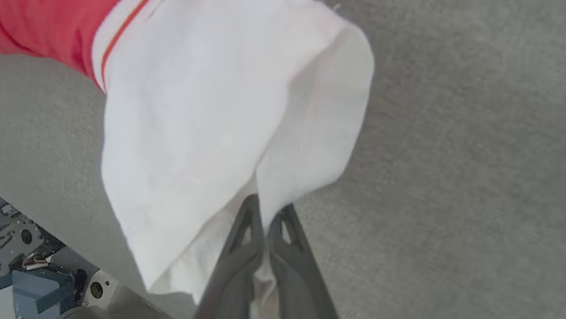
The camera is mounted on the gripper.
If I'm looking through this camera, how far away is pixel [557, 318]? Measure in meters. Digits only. 0.141
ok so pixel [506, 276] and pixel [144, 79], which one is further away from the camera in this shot pixel [506, 276]
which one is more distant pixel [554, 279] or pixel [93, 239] pixel [93, 239]
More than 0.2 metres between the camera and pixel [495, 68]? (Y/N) N
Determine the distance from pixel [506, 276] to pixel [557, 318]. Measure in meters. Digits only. 0.027
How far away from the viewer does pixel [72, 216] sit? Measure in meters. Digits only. 0.207
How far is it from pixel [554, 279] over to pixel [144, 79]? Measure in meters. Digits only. 0.177
